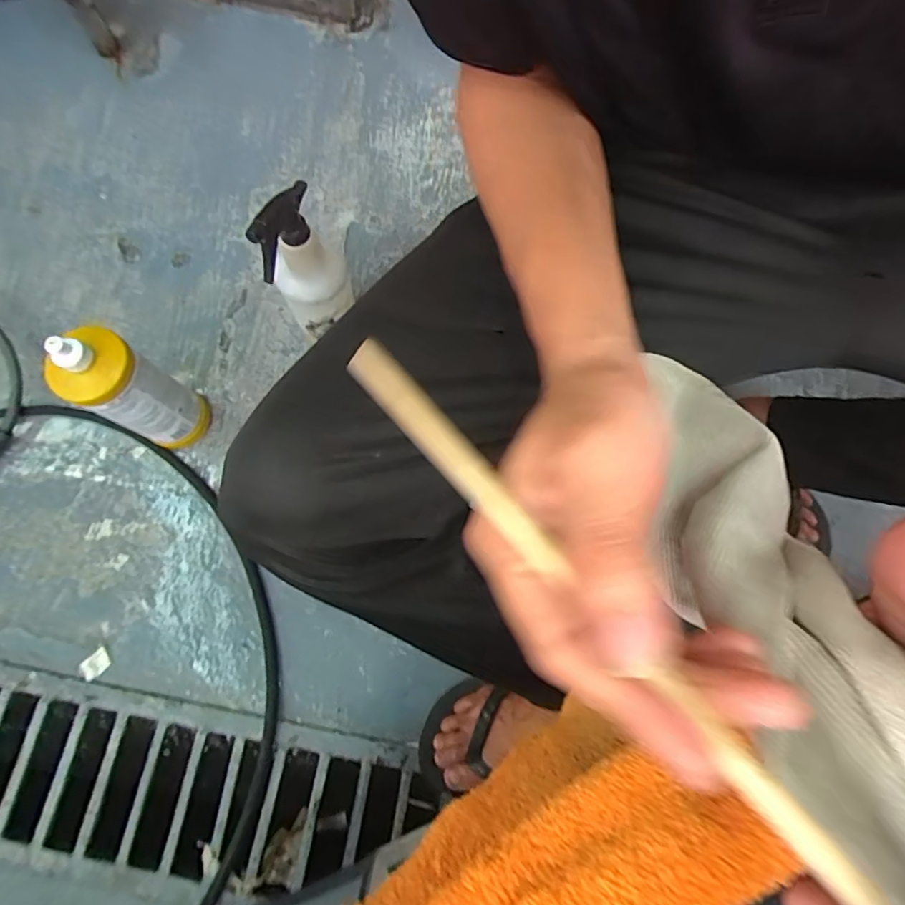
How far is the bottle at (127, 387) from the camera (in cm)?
64.4
